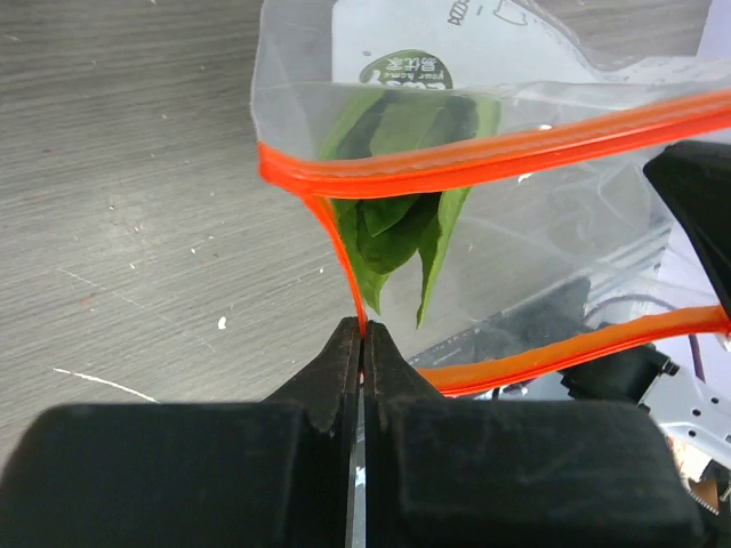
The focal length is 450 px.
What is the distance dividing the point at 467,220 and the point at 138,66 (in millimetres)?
282

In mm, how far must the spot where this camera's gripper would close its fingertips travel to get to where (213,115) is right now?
168

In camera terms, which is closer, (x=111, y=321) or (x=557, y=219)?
(x=111, y=321)

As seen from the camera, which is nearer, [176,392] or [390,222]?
[390,222]

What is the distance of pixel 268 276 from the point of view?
0.311 m

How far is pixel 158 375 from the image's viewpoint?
29.3cm

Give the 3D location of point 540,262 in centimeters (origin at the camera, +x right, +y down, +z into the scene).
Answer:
(19.7, -1.6, 50.4)

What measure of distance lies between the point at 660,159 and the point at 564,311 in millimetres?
441

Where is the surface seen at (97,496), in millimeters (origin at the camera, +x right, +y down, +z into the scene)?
(-19, 15, 31)

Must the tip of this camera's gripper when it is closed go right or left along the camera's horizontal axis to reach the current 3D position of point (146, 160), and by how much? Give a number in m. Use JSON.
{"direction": "left", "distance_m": 0.116}

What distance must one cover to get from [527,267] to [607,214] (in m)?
0.145

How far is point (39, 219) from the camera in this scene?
222 mm

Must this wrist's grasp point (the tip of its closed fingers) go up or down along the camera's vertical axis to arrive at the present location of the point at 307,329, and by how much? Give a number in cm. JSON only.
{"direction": "down", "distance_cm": 2.5}

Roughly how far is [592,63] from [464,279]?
0.747 ft

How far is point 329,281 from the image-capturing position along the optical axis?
343 mm

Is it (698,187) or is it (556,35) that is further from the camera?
(556,35)

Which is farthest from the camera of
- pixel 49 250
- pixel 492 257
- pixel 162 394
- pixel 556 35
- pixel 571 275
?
pixel 571 275

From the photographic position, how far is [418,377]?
94 mm

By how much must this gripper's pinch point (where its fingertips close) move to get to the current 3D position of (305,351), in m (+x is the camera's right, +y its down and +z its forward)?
(-0.046, 0.043, 0.208)

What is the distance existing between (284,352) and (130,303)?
120 mm

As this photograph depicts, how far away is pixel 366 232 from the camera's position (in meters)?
0.171

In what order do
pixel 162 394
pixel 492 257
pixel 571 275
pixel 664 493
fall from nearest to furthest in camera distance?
1. pixel 664 493
2. pixel 162 394
3. pixel 492 257
4. pixel 571 275

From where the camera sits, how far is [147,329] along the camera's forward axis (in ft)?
0.908

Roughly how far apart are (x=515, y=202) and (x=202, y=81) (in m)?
0.306

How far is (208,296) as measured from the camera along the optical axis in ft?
0.955

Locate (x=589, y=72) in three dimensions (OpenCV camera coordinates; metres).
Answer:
(0.200, -0.182, 0.396)

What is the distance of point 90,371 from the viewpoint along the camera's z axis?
0.874 feet
